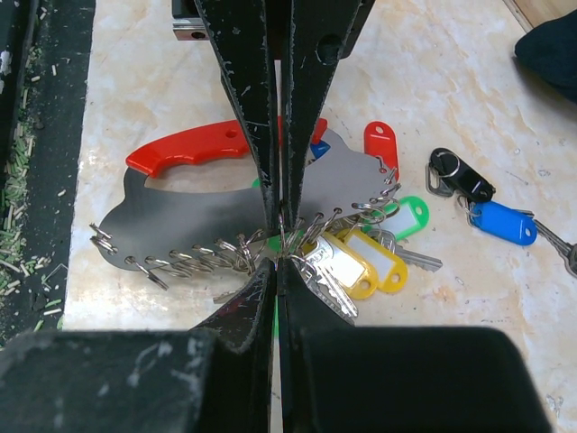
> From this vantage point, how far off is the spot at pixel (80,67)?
22.6 cm, roughly.
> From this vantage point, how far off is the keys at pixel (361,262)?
20.1 cm, roughly.
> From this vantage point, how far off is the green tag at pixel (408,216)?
22.0 cm, roughly.
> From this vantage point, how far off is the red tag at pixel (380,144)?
22.7 cm, roughly.
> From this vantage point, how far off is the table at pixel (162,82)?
21.6 cm, roughly.
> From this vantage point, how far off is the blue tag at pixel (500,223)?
23.0 cm, roughly.
